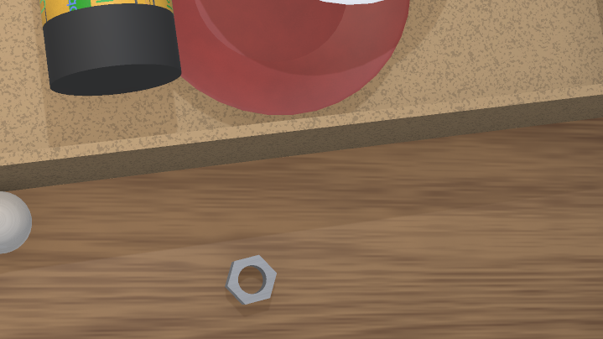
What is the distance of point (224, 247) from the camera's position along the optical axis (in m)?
0.735

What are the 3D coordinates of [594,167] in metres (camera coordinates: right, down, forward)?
(0.236, -0.002, 0.801)

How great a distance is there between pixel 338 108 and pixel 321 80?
0.092 feet

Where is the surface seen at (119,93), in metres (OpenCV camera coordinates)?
(-0.130, -0.054, 0.714)

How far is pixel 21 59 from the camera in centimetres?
72.3

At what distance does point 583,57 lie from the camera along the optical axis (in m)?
0.810

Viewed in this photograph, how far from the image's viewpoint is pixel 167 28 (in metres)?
0.658

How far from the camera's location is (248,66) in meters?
0.748

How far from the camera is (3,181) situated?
66.2 centimetres

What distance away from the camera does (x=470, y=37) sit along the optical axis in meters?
0.793

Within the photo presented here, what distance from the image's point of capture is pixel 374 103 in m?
0.770

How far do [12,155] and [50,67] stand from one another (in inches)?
3.11

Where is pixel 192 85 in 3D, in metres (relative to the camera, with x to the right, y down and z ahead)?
(-0.079, -0.061, 0.720)

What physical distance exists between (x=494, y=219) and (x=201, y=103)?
244 millimetres

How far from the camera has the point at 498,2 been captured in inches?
31.59
